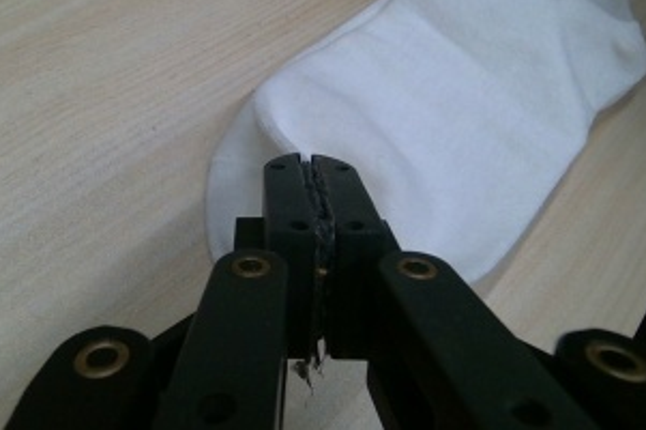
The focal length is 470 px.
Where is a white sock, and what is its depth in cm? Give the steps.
Location: (451, 91)
Endpoints: (354, 19), (526, 226)
Size in pixels = sqrt((526 - 354)**2 + (226 - 19)**2) = 269 px
Real size ~ 9.1 cm
Depth = focal length * real size / size in pixels = 470 * 9.1 / 269 = 15.9 cm
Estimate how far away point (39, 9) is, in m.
0.146
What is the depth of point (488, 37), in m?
0.163
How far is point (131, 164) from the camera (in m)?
0.131
